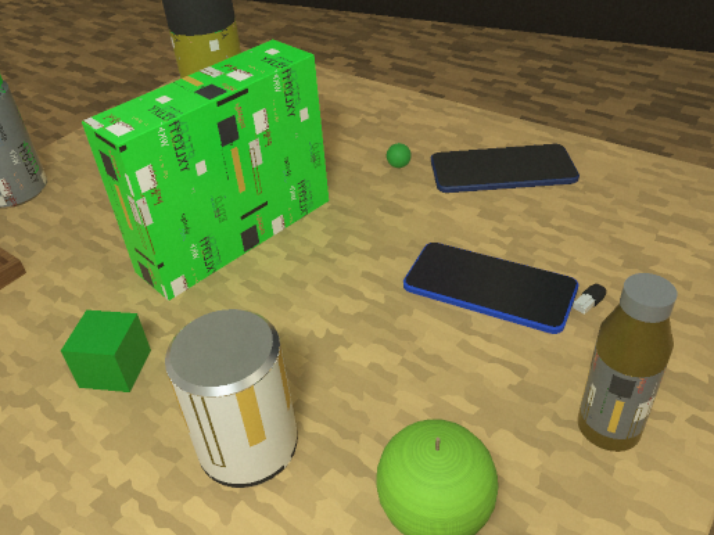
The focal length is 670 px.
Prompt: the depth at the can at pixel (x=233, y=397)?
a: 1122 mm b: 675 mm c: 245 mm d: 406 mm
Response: d

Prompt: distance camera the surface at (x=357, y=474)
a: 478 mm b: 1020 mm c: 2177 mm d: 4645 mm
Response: a

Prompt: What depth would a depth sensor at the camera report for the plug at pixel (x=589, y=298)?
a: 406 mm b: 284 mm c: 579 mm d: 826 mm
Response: c

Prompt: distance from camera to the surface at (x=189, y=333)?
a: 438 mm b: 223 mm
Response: a

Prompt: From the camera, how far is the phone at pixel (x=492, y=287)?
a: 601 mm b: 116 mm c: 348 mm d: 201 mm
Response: a

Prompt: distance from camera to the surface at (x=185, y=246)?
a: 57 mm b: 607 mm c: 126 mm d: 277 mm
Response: b

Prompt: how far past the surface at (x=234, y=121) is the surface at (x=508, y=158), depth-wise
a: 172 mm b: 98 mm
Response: a

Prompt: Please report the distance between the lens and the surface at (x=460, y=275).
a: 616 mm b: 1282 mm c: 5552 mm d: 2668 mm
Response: a

